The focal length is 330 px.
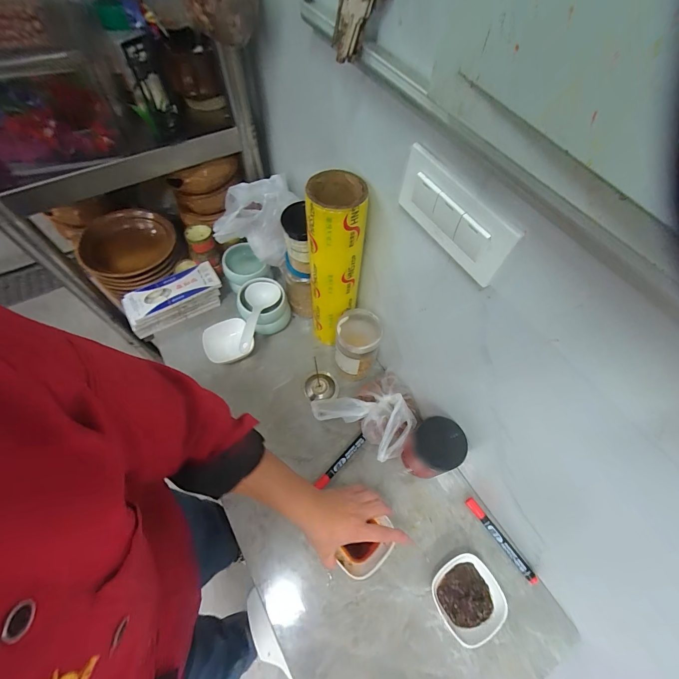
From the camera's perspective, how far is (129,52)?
493 millimetres

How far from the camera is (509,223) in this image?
0.942ft

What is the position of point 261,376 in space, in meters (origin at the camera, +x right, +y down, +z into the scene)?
(-0.163, 0.077, 0.687)

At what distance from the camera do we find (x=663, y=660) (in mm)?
460

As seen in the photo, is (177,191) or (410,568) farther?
(177,191)

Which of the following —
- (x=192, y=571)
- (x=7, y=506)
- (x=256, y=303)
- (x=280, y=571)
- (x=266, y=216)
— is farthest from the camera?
(x=256, y=303)

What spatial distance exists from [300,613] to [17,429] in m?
0.52

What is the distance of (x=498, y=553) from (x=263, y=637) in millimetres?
448

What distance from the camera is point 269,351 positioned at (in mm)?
715

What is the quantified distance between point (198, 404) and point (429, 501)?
0.45 meters

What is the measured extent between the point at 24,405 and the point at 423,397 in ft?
1.90

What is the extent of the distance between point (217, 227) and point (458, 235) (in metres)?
0.45

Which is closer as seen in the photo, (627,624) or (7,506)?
(7,506)

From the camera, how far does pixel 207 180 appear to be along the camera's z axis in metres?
0.65

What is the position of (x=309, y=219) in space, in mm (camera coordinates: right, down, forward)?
(-41, -165, 448)

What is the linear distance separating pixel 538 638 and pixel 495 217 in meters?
0.62

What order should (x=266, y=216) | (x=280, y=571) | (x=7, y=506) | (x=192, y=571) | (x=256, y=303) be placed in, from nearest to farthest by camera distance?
(x=7, y=506) → (x=192, y=571) → (x=280, y=571) → (x=266, y=216) → (x=256, y=303)

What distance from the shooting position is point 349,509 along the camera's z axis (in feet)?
1.55

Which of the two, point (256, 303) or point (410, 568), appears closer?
point (410, 568)

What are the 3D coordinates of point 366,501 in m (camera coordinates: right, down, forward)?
(0.041, 0.249, 0.501)

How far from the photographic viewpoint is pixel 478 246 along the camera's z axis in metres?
0.32

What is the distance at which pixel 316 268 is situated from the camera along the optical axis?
1.721 feet

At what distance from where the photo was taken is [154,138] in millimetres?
570
